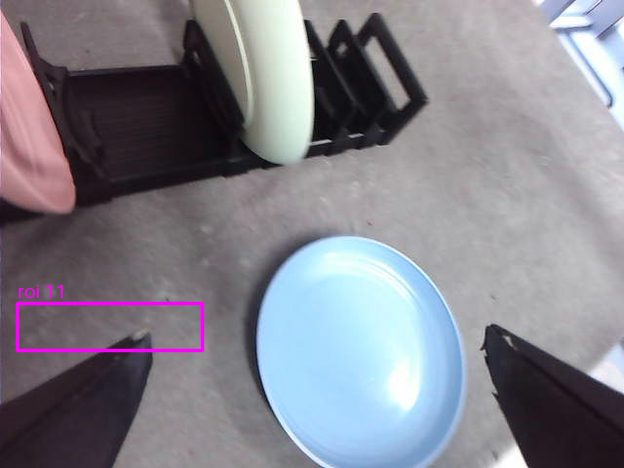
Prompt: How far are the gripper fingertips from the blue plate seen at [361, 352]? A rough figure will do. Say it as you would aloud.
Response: two hundred eighty millimetres

